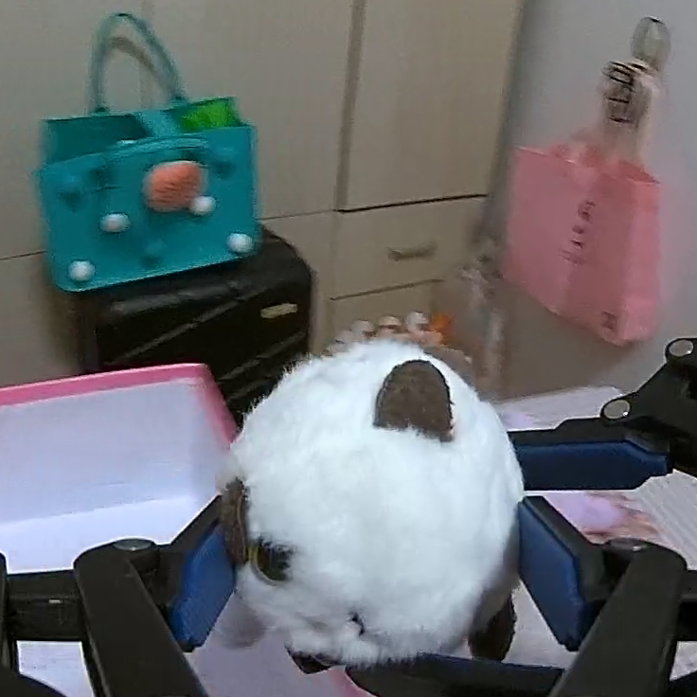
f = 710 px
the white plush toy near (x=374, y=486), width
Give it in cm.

Around 6.1 centimeters across.

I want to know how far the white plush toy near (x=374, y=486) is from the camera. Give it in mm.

Depth: 129 millimeters.

